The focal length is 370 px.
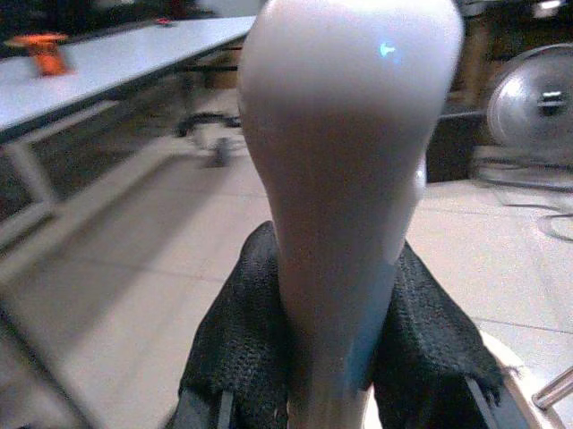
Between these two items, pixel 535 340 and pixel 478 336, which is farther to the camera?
pixel 535 340

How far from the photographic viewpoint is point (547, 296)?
924 mm

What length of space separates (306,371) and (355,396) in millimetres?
17

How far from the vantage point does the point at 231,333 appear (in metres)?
0.061

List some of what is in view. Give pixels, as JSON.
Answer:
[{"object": "pale broom knob", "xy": [345, 162]}]

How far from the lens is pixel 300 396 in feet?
0.223

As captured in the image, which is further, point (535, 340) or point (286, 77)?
point (535, 340)

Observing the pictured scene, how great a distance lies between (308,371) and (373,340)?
13mm

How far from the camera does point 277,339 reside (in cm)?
6.2

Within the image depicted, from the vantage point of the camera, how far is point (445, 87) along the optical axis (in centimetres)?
6.2

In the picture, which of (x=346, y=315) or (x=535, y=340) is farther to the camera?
(x=535, y=340)

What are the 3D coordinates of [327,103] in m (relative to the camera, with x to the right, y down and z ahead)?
(0.006, -0.017, 0.055)

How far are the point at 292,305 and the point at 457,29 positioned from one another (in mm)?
55

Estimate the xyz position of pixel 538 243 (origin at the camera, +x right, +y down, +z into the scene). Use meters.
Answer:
(0.717, 0.076, 1.050)

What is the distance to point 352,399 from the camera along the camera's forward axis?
7.3 cm

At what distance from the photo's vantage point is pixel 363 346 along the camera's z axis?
6.4 centimetres

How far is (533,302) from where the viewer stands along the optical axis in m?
0.915
